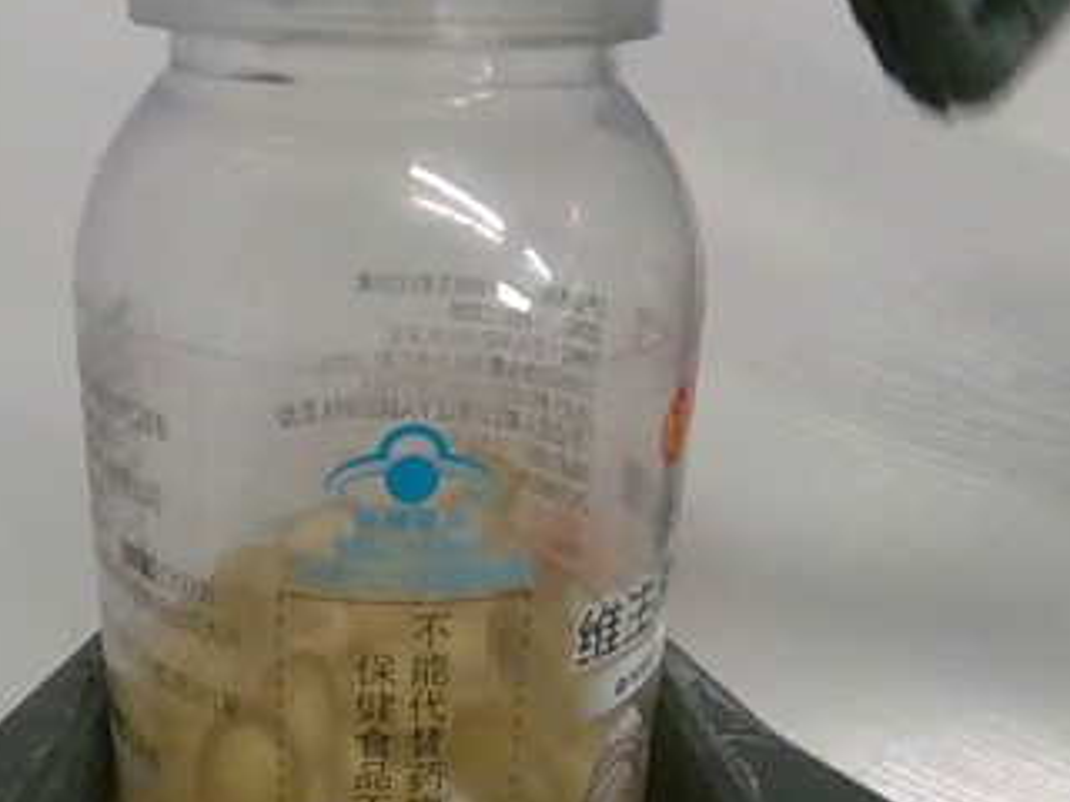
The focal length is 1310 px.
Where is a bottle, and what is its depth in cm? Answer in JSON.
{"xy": [389, 245], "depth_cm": 8.6}
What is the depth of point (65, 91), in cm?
56.5
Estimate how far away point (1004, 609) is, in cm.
45.4
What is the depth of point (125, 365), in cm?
9.6
